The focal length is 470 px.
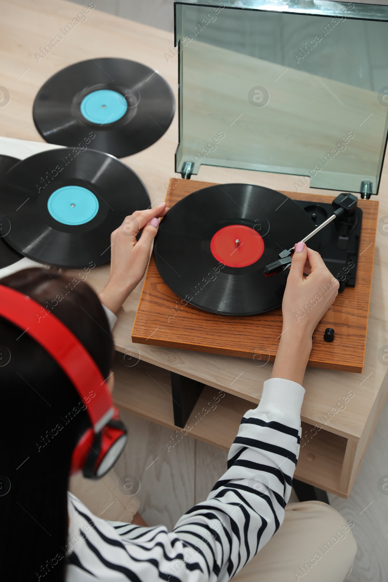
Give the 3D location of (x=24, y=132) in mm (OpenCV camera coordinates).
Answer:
(-475, -445, 1312)

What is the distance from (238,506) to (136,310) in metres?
0.46

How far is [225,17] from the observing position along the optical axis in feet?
3.38

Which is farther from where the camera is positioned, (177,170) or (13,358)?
(177,170)

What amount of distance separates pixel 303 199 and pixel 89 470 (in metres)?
0.81

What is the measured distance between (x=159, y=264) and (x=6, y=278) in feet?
1.68

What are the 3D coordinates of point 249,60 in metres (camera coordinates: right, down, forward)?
(0.14, -0.56, 1.14)

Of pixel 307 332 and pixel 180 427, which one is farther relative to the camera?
pixel 180 427

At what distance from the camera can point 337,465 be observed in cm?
111

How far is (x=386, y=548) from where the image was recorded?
1.26 m

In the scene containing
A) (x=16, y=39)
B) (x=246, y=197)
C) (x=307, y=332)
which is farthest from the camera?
(x=16, y=39)

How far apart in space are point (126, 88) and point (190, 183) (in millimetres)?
528

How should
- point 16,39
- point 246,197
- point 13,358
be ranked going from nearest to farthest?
point 13,358 → point 246,197 → point 16,39

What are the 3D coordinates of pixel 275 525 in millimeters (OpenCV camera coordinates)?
(132, 380, 759)

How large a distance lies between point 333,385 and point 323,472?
0.33 meters

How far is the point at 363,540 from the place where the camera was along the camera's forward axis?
1.28 m

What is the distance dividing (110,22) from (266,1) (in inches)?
31.2

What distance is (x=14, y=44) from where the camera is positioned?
4.96 ft

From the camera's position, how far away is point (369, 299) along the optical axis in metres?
0.95

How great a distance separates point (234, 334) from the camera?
35.0 inches

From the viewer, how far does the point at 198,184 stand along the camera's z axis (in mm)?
1083

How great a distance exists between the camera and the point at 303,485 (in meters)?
1.30

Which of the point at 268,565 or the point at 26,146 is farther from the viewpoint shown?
the point at 26,146
